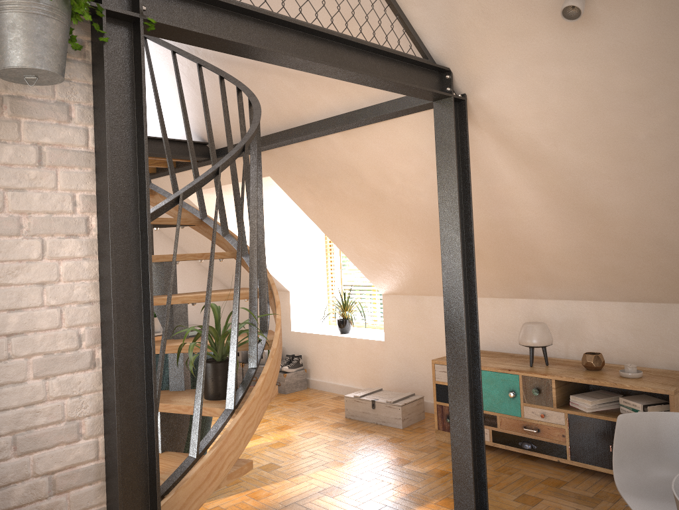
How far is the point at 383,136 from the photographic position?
3891 mm

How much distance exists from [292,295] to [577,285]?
3.51 meters

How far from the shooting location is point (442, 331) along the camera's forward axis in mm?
5341

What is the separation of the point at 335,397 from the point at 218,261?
2206 mm

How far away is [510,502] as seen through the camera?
3500 millimetres

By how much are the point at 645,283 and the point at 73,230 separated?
357cm

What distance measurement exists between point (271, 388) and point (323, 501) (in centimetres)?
133

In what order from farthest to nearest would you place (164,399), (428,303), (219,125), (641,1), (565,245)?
1. (428,303)
2. (219,125)
3. (565,245)
4. (164,399)
5. (641,1)

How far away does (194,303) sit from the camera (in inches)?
128

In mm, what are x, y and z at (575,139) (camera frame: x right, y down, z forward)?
(1289, -495, 3203)

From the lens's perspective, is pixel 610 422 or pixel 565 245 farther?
pixel 565 245

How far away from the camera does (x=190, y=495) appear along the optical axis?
2.21m

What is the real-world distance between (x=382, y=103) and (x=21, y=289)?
2442 mm

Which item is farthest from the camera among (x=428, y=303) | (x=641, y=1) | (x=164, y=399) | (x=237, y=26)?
(x=428, y=303)

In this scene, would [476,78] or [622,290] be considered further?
[622,290]

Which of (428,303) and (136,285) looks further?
(428,303)

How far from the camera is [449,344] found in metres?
3.22

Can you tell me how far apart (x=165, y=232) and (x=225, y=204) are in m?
1.20

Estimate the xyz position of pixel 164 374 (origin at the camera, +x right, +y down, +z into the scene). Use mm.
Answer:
(-1220, 1010, 4103)

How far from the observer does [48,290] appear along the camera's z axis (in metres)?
1.80

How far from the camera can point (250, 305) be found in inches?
109

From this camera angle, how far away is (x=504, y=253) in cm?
437

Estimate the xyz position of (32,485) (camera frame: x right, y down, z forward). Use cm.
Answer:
(-91, 76, 174)
